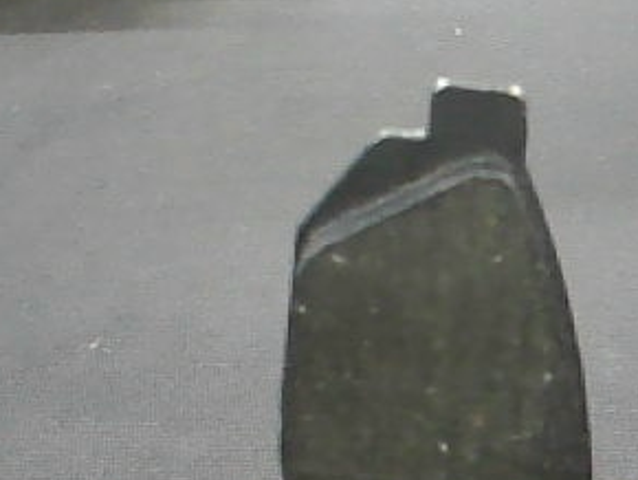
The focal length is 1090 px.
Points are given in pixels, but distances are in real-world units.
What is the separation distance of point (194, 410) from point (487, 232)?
1.397ft

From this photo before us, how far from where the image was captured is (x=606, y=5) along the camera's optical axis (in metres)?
0.871

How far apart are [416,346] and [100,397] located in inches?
17.69

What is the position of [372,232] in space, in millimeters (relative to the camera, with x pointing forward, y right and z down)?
(122, 6, -1)

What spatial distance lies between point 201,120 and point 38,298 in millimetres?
214

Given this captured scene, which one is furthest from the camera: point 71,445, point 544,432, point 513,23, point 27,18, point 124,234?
point 27,18

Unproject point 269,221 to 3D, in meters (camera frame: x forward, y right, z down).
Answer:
(0.669, -0.030, -0.011)

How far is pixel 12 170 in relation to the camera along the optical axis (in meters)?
0.773

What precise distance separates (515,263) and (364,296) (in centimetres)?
1.8

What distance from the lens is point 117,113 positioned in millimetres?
827

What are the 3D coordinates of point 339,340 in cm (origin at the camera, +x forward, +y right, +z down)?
(12.5, 0.2, 1.2)

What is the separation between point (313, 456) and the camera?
123 mm

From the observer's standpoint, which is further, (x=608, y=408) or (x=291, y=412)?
(x=608, y=408)

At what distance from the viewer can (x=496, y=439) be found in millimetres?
121

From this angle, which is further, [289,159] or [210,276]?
[289,159]

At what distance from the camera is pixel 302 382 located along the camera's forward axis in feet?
0.412

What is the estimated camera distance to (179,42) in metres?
0.923

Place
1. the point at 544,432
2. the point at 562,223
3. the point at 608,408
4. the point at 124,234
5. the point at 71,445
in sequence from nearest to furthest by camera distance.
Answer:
the point at 544,432 < the point at 608,408 < the point at 71,445 < the point at 562,223 < the point at 124,234

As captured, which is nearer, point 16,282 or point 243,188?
point 16,282

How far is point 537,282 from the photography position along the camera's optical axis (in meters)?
0.123

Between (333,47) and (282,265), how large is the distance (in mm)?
315

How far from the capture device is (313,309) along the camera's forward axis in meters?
0.126

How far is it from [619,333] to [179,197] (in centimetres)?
30.7
